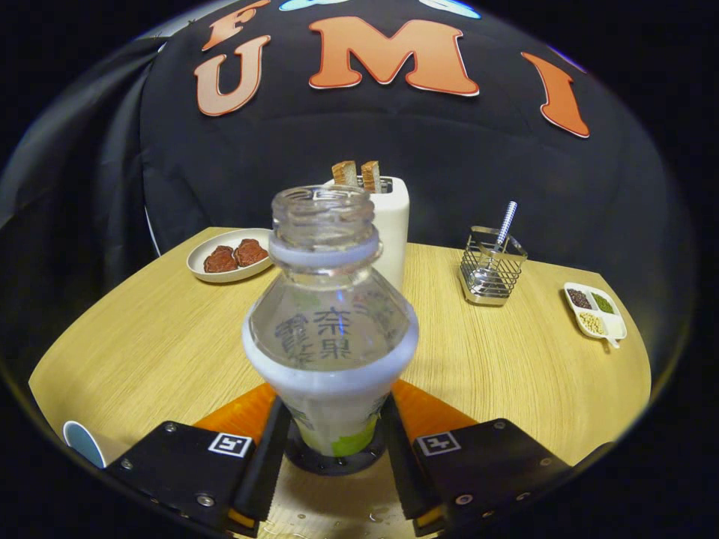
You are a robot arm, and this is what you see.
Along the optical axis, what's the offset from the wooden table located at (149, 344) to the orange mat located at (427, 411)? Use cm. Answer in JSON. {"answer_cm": -11.7}
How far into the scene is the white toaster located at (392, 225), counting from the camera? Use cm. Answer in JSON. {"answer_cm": 23.7}
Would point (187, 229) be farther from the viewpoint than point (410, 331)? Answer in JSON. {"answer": true}
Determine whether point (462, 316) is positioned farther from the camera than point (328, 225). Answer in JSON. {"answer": true}
